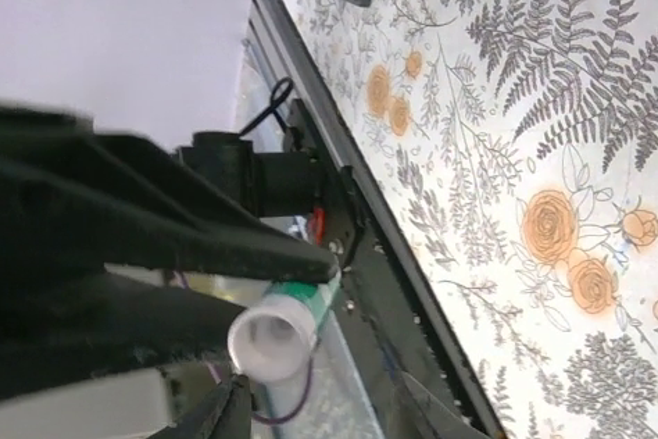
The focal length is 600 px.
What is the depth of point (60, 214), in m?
0.133
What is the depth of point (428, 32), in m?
0.402
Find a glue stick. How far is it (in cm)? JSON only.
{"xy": [278, 324], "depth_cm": 14.3}
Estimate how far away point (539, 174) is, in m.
0.320
